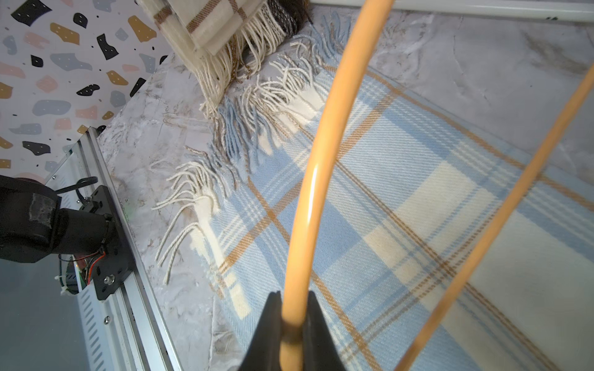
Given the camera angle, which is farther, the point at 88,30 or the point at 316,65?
the point at 88,30

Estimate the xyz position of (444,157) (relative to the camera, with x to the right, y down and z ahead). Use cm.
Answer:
(14.6, -2.4, 20.0)

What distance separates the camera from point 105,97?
0.507 metres

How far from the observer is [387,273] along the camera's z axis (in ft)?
0.617

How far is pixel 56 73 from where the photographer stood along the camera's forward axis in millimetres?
435

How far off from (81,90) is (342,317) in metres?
0.677

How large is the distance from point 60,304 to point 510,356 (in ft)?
1.923

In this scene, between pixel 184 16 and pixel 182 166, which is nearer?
pixel 184 16

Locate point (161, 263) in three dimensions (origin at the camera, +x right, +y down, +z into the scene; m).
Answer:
(-0.190, 0.107, 0.301)

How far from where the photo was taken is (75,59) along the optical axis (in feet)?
1.453

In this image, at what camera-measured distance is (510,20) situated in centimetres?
23.3

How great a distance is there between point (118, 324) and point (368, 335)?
0.336 metres

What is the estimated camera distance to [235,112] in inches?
13.51

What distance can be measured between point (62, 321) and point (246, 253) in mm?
353

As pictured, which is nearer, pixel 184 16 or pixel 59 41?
pixel 184 16

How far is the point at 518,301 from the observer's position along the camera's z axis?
0.501 ft

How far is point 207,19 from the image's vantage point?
272mm
